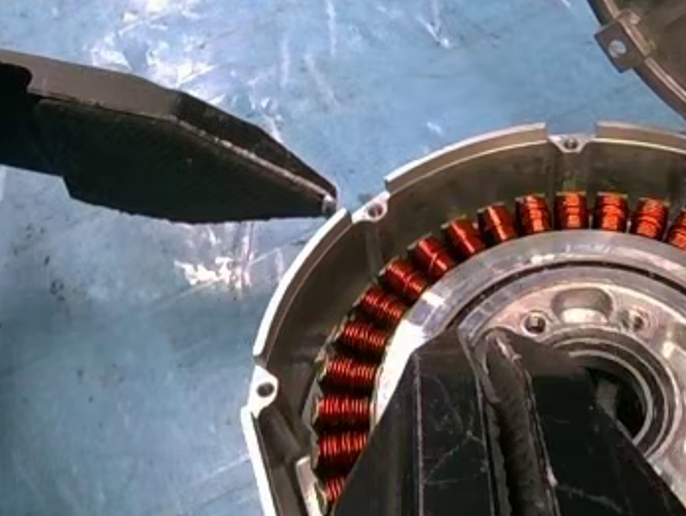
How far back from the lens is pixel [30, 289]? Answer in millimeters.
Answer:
170 mm
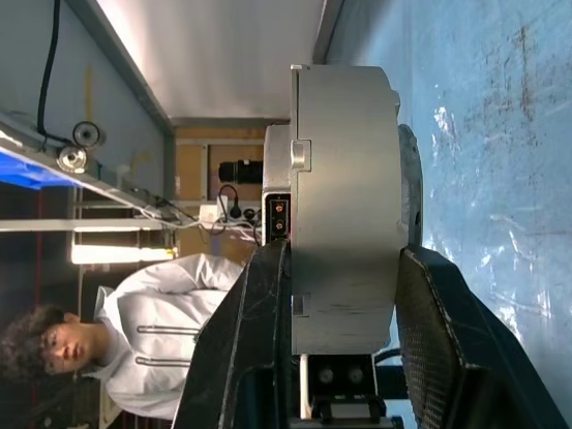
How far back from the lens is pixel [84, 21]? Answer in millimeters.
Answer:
619 mm
